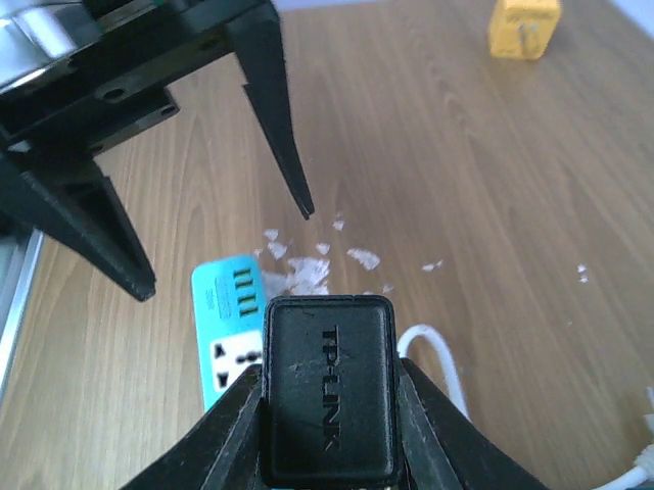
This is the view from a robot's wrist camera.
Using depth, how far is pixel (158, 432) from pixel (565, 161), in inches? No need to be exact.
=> 16 in
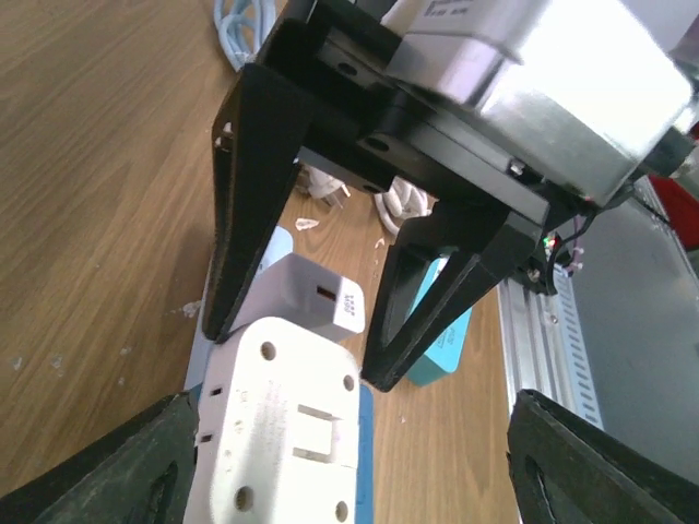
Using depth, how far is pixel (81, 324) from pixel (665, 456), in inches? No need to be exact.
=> 22 in
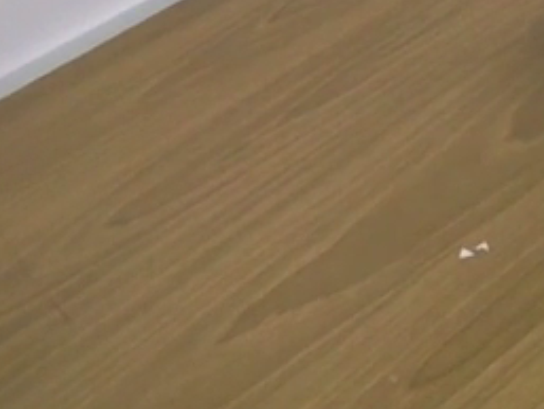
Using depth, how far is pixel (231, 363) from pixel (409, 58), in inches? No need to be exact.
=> 9 in
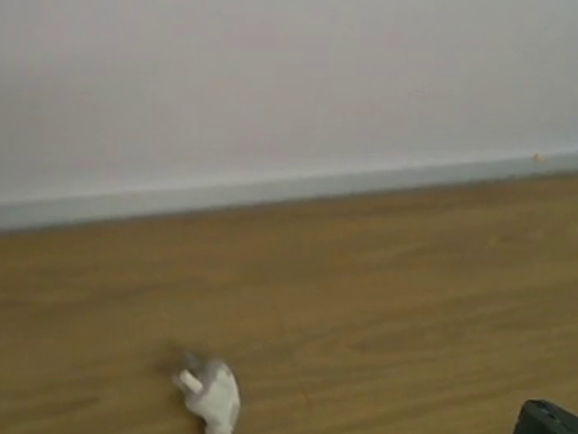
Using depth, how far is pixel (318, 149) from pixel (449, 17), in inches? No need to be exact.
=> 5 in
